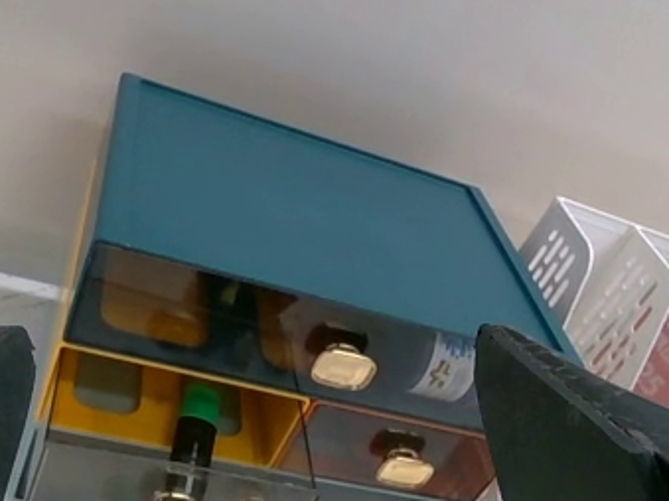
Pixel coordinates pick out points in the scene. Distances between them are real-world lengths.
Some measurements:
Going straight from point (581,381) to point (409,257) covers 17.1 in.
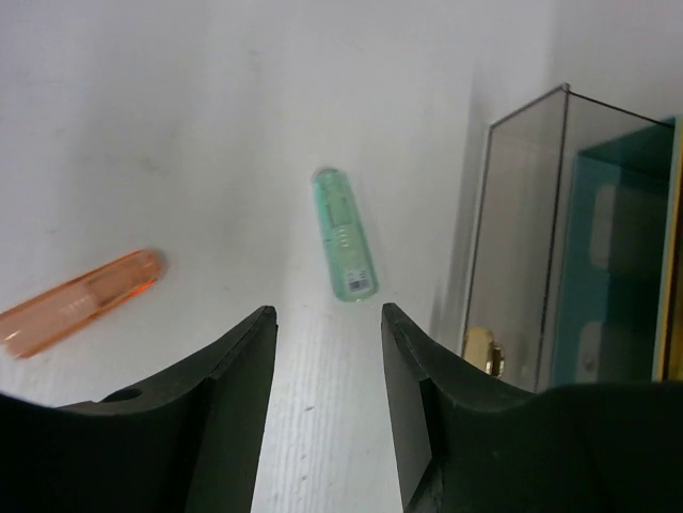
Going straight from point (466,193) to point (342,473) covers 8.2 in.
